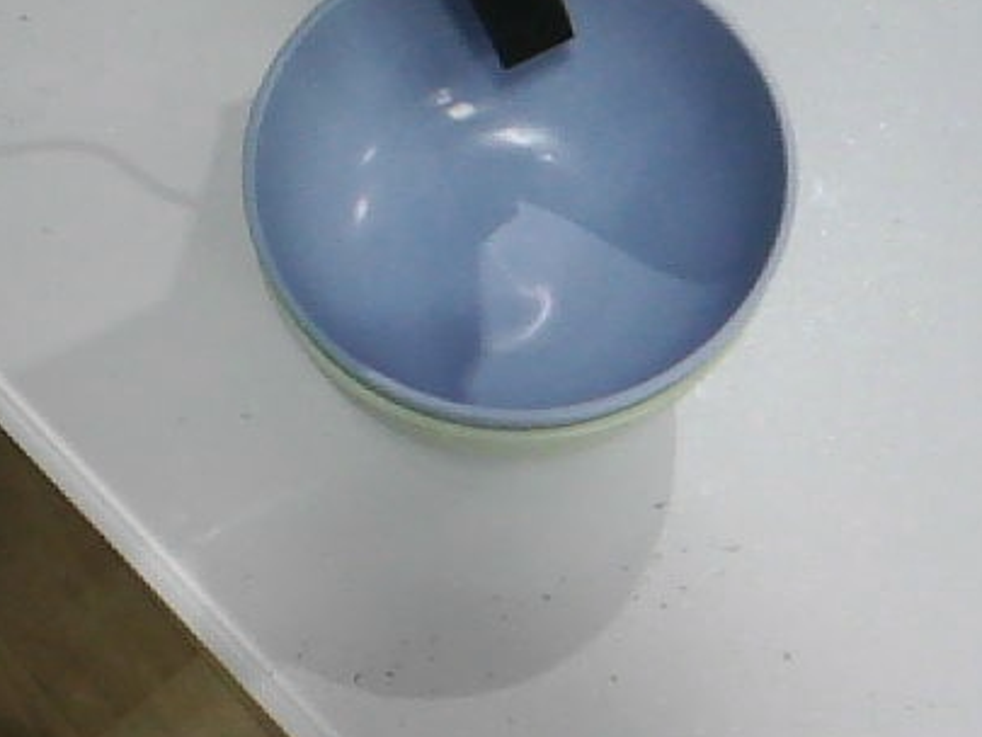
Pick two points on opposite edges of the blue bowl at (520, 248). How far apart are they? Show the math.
True span ≈ 13.1 cm
Opposite edges: (246, 200), (786, 200)
Span in pixels = 786 − 246 = 540 px
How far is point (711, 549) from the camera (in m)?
0.330
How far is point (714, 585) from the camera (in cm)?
32.6
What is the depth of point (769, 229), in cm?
29.0
